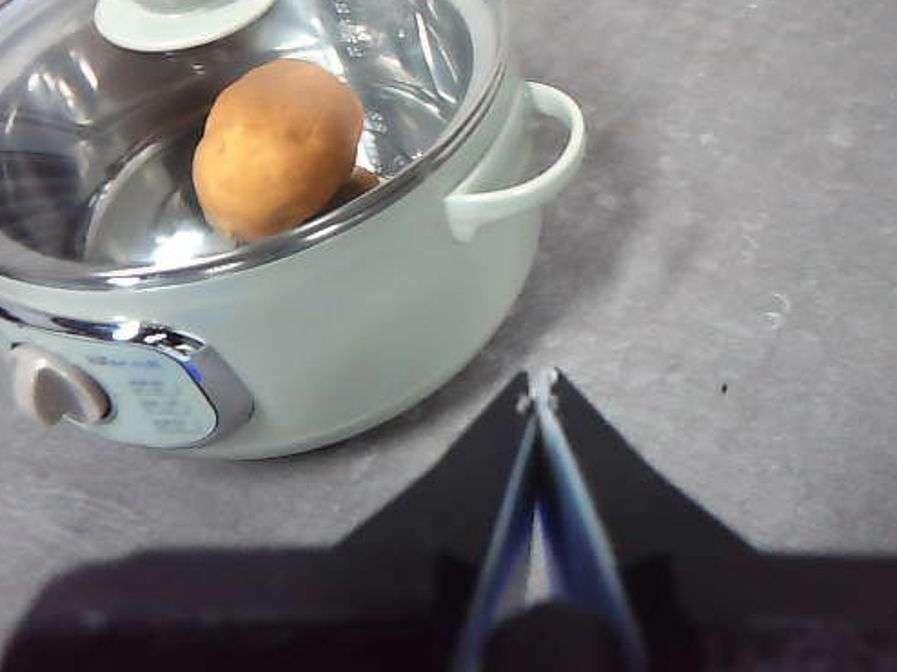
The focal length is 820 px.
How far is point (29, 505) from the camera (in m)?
0.359
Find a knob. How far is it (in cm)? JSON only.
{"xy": [55, 389], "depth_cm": 28.5}
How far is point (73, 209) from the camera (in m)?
0.384
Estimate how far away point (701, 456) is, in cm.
34.9
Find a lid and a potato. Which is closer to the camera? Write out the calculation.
Lid: at (75, 128), depth ≈ 38.7 cm
Potato: at (276, 149), depth ≈ 34.9 cm
Compare the depths: 34.9 < 38.7
Closer to the camera: potato
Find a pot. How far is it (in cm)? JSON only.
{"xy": [151, 331], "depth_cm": 27.1}
